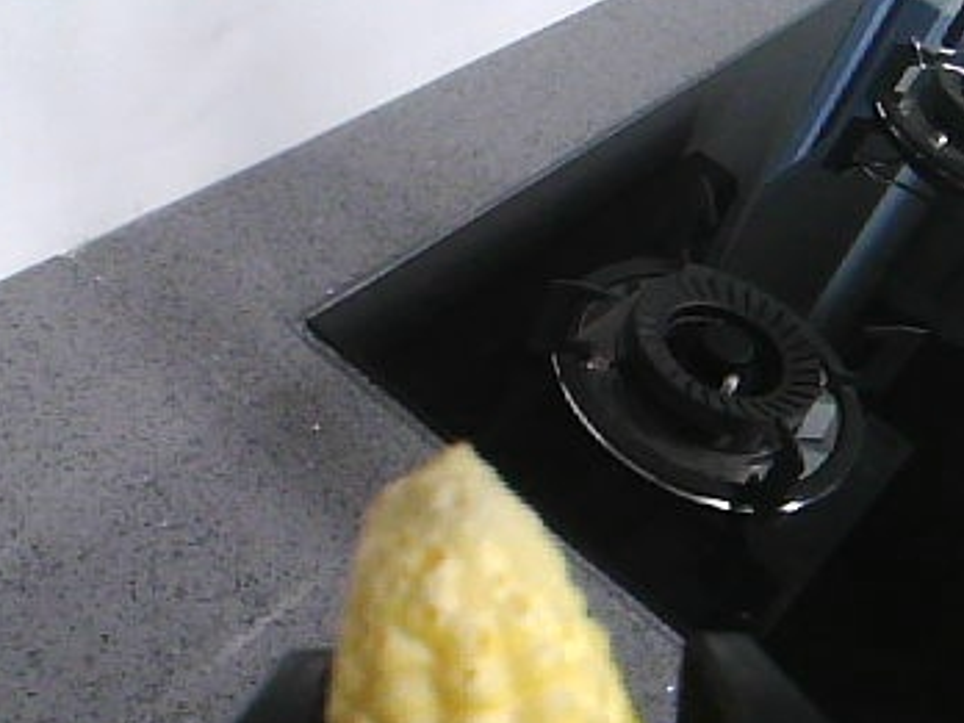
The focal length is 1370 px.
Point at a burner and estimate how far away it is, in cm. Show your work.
Location: (713, 391)
Opposite edges: (557, 302), (850, 465)
Size in the image = √((850 − 557)² + (465 − 302)²) = 335 px
Real size ≈ 17.9 cm
Distance = focal length × real size / size in the image = 1370 × 17.9 / 335 = 73.2 cm
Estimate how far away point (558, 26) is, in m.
0.97
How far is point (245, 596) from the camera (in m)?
0.57
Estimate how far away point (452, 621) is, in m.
0.10
